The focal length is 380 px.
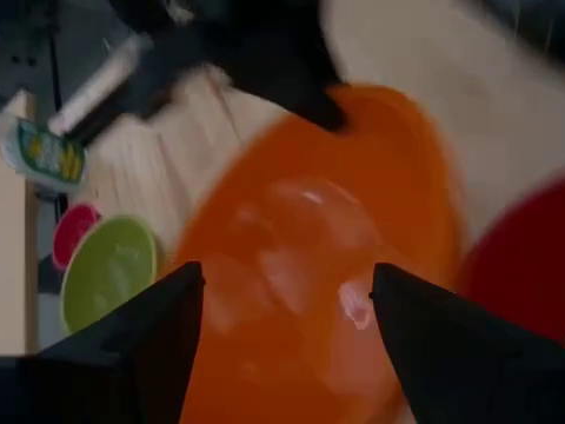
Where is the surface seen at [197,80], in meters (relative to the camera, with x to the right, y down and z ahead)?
(-0.155, -0.237, 0.682)

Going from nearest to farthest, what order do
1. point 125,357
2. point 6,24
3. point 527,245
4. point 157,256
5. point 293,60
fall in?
point 125,357 < point 293,60 < point 527,245 < point 157,256 < point 6,24

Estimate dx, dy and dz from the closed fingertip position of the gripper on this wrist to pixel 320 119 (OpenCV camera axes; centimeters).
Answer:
(1.9, -7.8, 13.0)

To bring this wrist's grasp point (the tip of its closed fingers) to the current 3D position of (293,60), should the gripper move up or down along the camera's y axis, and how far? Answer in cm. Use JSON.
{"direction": "up", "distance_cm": 10.4}

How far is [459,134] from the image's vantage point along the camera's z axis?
424 millimetres

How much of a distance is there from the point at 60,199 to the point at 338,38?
602 mm

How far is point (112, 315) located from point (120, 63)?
87.5 cm

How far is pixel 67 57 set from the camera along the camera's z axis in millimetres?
2948

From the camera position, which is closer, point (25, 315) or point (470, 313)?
point (470, 313)

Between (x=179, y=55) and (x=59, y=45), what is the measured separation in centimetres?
371.7

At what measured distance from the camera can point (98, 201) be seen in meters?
0.701

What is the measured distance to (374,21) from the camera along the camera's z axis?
0.535 m

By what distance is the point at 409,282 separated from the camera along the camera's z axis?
0.092 metres

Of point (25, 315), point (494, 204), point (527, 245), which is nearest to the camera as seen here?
point (527, 245)

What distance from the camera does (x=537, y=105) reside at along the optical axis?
39.6 centimetres

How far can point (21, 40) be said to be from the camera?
3.392m

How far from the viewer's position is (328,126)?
0.802 ft

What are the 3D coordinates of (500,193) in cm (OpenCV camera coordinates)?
(21.4, -1.8, 38.4)

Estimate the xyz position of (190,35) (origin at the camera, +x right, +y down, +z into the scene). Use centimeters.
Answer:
(-4.3, -8.1, 17.3)

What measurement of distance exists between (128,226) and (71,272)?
0.115m

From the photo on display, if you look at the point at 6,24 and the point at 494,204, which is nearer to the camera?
the point at 494,204

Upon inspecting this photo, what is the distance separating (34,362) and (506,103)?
47.6cm

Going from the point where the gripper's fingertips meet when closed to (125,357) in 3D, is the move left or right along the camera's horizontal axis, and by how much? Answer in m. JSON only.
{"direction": "left", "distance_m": 0.028}

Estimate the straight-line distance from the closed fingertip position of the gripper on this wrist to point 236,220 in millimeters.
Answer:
210

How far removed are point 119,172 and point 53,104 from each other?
2665mm

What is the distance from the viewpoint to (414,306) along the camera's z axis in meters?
0.085

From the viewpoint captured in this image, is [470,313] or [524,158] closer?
[470,313]
